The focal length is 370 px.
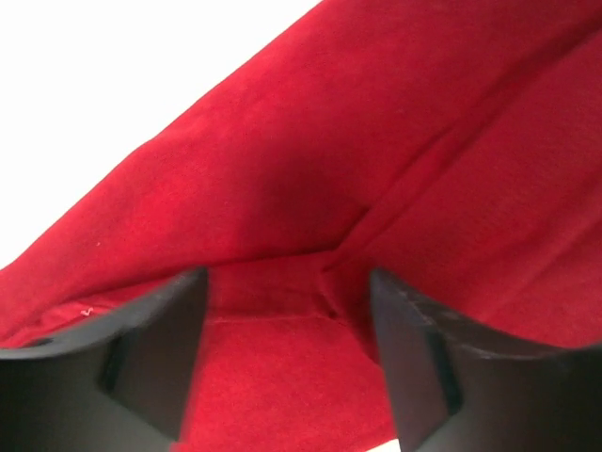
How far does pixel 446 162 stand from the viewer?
0.473 ft

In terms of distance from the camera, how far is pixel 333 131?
14.2 centimetres

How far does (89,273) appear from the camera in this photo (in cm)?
18.7

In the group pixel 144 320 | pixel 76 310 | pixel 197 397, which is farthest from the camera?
pixel 197 397

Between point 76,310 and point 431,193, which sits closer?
point 431,193

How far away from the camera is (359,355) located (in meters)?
0.182

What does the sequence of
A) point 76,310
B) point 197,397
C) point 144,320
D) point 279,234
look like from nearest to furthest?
point 144,320 → point 279,234 → point 76,310 → point 197,397

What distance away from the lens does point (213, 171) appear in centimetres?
15.5

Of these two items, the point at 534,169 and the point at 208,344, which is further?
the point at 208,344

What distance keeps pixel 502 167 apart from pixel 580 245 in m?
0.048

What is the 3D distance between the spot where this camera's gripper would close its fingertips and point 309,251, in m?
0.017

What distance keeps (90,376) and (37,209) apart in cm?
14.9

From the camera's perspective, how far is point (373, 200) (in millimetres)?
149

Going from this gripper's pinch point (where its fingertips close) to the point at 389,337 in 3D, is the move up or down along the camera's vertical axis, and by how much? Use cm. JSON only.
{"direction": "down", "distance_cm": 2.4}

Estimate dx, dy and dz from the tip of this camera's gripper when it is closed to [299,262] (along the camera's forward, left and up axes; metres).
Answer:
(0.012, -0.004, 0.003)

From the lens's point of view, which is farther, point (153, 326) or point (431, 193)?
point (431, 193)

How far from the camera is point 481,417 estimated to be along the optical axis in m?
0.073

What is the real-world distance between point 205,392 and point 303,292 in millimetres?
92

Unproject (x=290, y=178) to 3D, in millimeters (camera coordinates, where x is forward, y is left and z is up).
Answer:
(150, 6, 22)

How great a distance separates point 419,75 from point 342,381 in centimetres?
14.7

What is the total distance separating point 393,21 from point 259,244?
0.102m

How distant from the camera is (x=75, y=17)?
15.6 centimetres

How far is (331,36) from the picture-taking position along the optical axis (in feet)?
0.437

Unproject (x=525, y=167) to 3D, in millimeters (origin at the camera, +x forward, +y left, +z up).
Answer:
(139, -84, 24)

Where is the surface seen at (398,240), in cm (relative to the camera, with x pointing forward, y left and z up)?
(15.2, -3.9, -0.4)

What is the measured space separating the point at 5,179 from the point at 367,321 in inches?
7.68

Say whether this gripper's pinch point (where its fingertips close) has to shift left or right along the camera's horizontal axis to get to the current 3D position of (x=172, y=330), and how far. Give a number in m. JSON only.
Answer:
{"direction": "left", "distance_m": 0.039}
